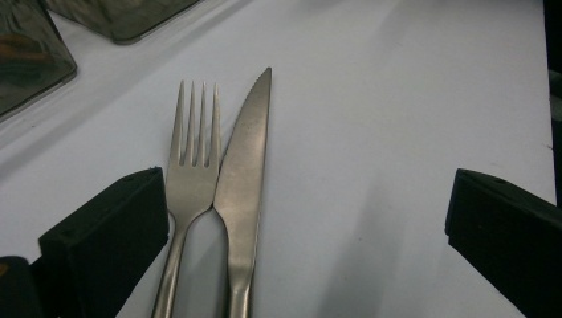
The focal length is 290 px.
Operator: From where this photo was taken, how far away is pixel (x=100, y=86)?
A. 16.6 cm
B. 10.2 cm
C. 3.9 cm
D. 6.3 cm
Robot: A
Operator: Estimate how far from the lens pixel (x=419, y=72) is.
A. 39.5 cm
B. 20.4 cm
Robot: B
Operator: At what distance from the camera does pixel (x=232, y=157) appear?
A. 7.0 cm
B. 9.9 cm
C. 14.2 cm
Robot: C
Operator: Does pixel (x=465, y=247) or pixel (x=381, y=186) sit farther from the camera?
A. pixel (x=381, y=186)
B. pixel (x=465, y=247)
Robot: A
Operator: I'm trying to tell which is farther from the camera, pixel (x=561, y=183) or pixel (x=28, y=25).
A. pixel (x=28, y=25)
B. pixel (x=561, y=183)
Robot: B
Operator: Distance, pixel (x=381, y=186) to pixel (x=28, y=25)?
A. 5.1 cm
B. 18.8 cm
C. 2.7 cm
D. 9.8 cm
Robot: B
